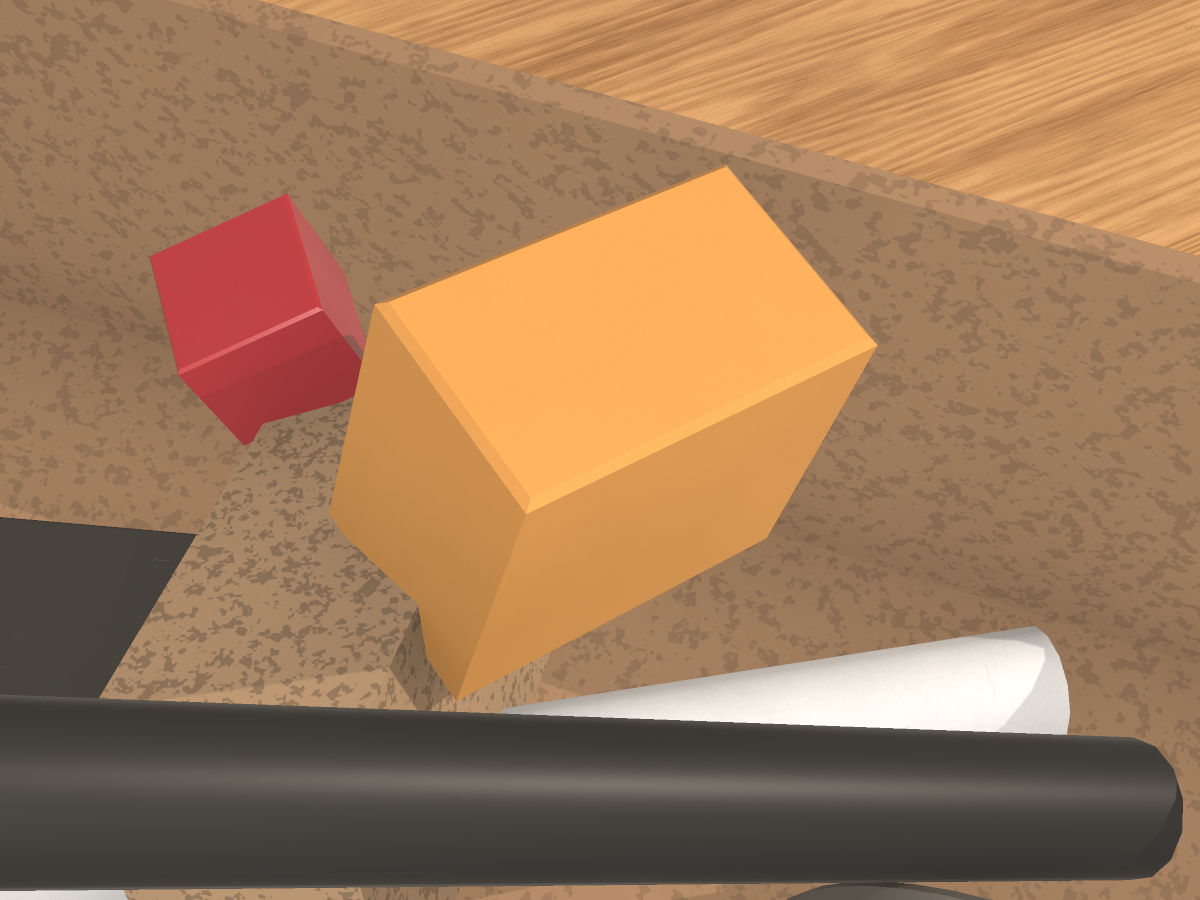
Question: Compared with the block located at (589, 420), is the cube located at (260, 318) farther from the camera?
Answer: yes

Question: Compared with the surface at (1083, 65), is the surface at (484, 216) farther from the camera?
Answer: no

Question: Compared with the surface at (499, 619), is the surface at (946, 283) farther from the camera?
Answer: yes

Question: Compared with the surface at (553, 779), is the surface at (1046, 840) farther from the camera?
Answer: yes

Question: For this image, determine the depth of the surface at (44, 690). Reply in plain English.
Answer: It's about 37.0 centimetres away.

